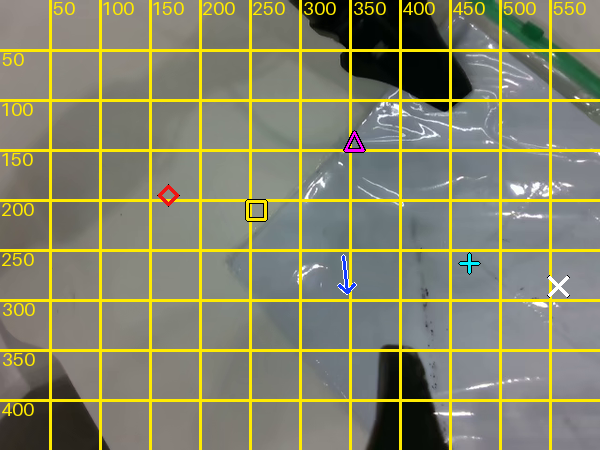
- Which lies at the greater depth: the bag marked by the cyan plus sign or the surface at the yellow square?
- The surface at the yellow square.
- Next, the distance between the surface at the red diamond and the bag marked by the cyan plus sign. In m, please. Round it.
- 0.21 meters.
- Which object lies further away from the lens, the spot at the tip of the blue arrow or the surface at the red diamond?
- The surface at the red diamond.
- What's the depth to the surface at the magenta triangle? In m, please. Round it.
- 0.35 meters.
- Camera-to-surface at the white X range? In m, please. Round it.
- 0.30 meters.
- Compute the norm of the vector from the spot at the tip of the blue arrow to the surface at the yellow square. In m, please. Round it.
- 0.09 meters.
